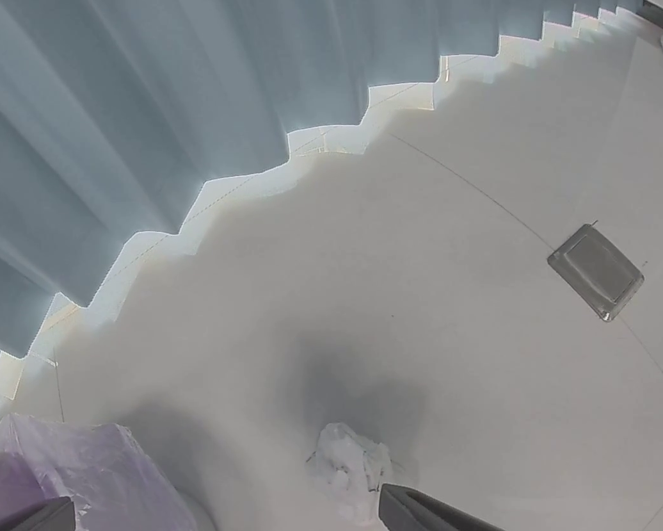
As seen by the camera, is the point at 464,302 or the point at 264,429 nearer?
the point at 264,429

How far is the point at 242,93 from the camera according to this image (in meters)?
0.48

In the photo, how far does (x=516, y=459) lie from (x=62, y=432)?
44.7cm

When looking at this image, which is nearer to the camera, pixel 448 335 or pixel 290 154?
pixel 448 335

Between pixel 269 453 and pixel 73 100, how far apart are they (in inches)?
20.62

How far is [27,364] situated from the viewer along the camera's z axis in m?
0.49

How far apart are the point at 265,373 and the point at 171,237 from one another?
0.36 m

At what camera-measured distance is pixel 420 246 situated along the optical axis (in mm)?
499

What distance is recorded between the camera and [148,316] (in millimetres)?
504

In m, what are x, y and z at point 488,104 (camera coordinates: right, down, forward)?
(0.336, -0.335, 0.678)

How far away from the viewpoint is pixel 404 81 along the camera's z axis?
0.71 meters

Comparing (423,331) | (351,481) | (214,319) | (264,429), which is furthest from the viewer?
(214,319)

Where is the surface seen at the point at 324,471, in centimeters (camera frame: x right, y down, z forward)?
(0.3, 20.7, 30.2)

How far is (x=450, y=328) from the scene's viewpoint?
1.379 ft

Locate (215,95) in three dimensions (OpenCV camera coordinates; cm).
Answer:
(-16.4, -27.4, 48.7)

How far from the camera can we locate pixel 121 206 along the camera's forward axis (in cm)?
52.1

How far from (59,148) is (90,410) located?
44.2 centimetres

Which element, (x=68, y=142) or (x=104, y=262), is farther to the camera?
(x=104, y=262)

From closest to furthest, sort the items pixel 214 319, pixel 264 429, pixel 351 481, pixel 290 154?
pixel 351 481 → pixel 264 429 → pixel 214 319 → pixel 290 154

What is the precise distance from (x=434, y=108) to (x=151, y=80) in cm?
54.0

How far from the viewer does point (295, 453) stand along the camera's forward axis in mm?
351

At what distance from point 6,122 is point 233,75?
34.8cm

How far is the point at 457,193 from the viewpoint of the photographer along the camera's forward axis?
0.55 metres
